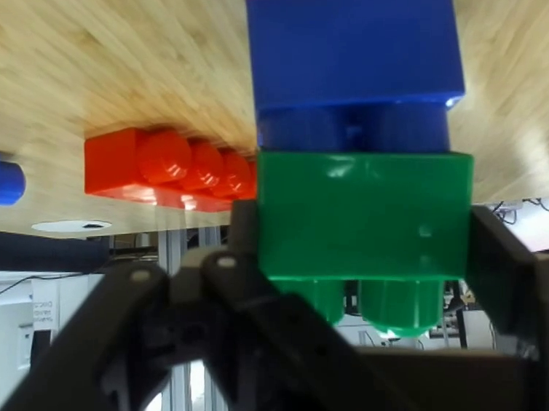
Query: Which side of centre would the green block at pixel (364, 212) appear on in a copy of this photo wrongly mirrored left-to-right once, left or right? Answer in JSON.
Result: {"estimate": "left"}
Query: Suppose each object is pasted where the other one was. Is the red block at pixel (150, 168) now to the left or right of the green block at pixel (364, 212)? Answer in JSON.
Result: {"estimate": "right"}
Query: With view-space z negative in front of the camera, would the red block at pixel (150, 168) or the green block at pixel (364, 212) have a z of greater magnitude? Answer the red block at pixel (150, 168) or the green block at pixel (364, 212). Answer in JSON.
Result: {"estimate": "the red block"}
